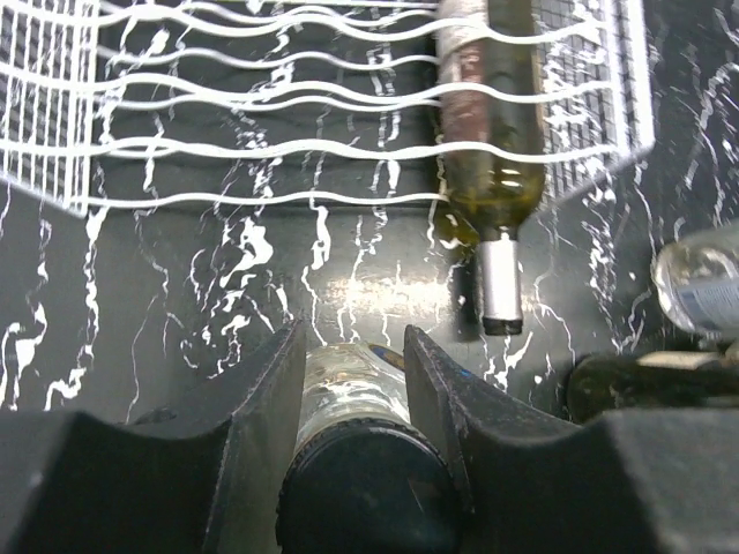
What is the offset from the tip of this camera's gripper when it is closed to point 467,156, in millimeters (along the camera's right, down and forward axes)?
(78, -107, 174)

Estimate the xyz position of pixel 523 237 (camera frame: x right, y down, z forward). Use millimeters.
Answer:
(139, -37, 387)

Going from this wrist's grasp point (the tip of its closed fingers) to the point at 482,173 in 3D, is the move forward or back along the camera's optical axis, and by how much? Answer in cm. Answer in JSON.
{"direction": "forward", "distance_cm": 17.3}

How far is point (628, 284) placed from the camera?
391mm

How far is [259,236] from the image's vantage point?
0.365 meters

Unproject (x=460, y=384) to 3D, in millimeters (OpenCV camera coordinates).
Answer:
(20, 21, 93)

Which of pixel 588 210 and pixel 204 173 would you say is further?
pixel 588 210

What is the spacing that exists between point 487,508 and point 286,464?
0.188 ft

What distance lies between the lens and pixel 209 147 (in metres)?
0.371

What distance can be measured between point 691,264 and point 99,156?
48.0 centimetres

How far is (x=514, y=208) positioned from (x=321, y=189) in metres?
0.153

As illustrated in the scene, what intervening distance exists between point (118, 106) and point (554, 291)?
0.395 m

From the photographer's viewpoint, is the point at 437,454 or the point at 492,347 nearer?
the point at 437,454

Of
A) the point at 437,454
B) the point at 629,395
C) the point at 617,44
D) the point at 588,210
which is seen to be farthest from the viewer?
the point at 588,210

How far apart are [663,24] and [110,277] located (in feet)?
1.800

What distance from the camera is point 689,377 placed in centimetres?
25.8

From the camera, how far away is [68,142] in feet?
1.178

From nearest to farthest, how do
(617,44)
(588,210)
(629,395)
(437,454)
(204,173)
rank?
(437,454) → (617,44) → (629,395) → (204,173) → (588,210)

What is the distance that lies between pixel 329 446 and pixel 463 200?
0.278 meters

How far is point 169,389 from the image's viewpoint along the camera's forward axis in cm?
34.3

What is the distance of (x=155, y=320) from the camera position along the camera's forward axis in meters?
0.349

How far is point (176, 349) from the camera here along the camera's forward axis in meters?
0.348

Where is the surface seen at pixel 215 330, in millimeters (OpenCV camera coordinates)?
(-114, 39, 352)

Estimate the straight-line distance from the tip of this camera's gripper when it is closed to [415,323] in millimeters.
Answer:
224

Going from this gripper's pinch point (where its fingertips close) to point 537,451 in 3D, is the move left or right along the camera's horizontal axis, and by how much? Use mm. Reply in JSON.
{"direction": "right", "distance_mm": 19}

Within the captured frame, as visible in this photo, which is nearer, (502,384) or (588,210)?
(502,384)

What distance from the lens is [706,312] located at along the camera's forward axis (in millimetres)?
345
